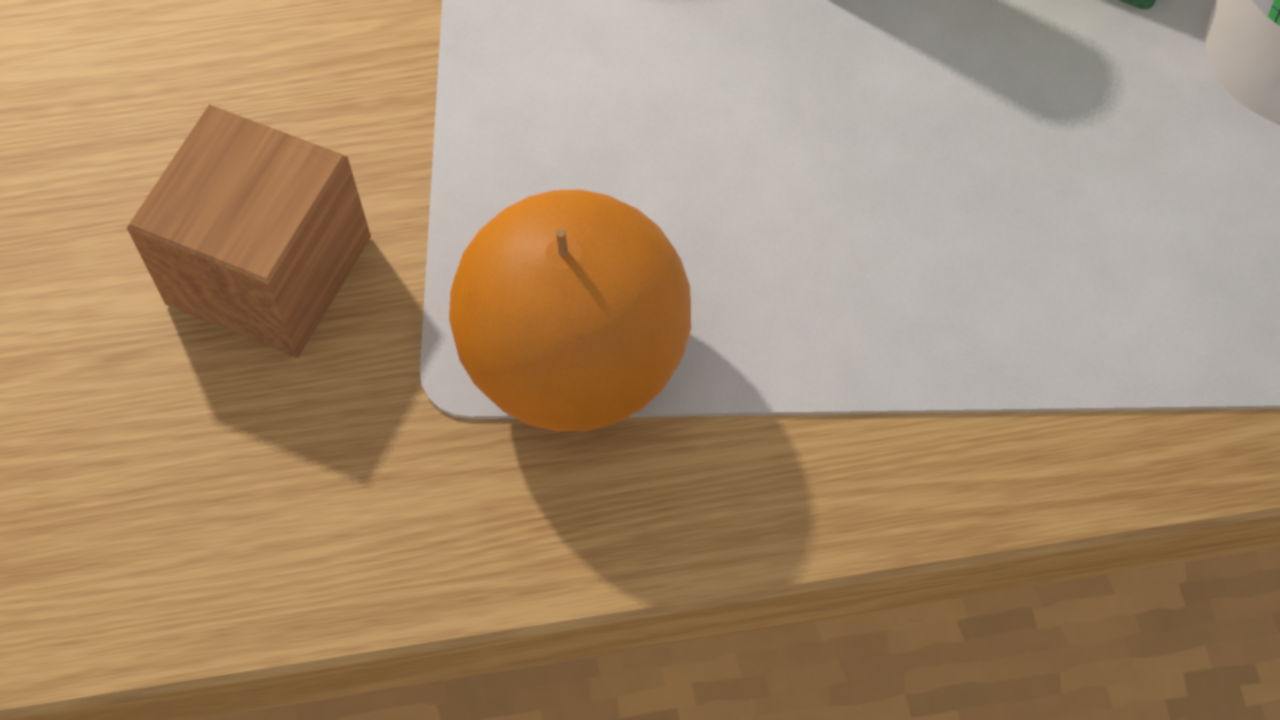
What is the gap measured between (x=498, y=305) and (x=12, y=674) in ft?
0.543

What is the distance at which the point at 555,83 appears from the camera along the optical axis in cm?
60.4

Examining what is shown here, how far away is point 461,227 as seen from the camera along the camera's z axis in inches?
22.86

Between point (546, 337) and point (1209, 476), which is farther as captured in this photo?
point (1209, 476)

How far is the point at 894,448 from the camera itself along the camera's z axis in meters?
0.544

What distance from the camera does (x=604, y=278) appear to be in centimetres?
50.2

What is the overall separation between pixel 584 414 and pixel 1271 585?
2.598ft

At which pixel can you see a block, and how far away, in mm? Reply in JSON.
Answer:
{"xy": [252, 230], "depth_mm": 531}

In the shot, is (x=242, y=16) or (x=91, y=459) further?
(x=242, y=16)

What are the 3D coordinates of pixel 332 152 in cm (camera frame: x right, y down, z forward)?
(-8.6, -5.8, 54.2)

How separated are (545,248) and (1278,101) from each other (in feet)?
0.767

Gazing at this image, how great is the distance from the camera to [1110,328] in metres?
0.558

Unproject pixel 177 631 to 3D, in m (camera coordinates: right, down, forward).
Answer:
(-0.125, 0.074, 0.525)

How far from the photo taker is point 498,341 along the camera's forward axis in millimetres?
505

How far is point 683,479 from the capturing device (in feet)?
1.777

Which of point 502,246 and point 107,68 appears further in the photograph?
point 107,68

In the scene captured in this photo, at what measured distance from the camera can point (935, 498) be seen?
53.7 cm

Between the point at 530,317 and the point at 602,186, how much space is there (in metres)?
0.096
